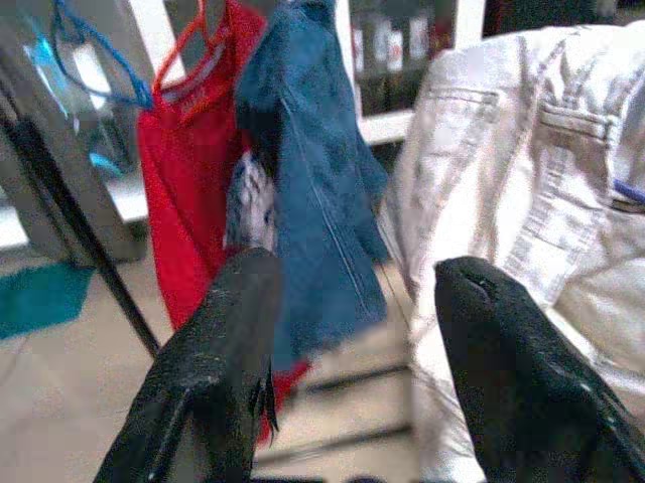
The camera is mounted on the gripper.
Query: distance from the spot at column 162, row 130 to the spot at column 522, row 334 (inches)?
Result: Around 18.5 inches.
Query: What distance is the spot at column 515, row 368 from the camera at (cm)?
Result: Around 6.6 centimetres.
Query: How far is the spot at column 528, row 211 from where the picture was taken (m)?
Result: Around 0.327 metres.
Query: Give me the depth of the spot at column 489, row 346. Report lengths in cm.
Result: Around 7.4 centimetres.
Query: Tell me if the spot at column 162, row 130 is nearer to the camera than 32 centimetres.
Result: No.
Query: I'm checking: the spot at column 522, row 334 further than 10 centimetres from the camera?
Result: No.
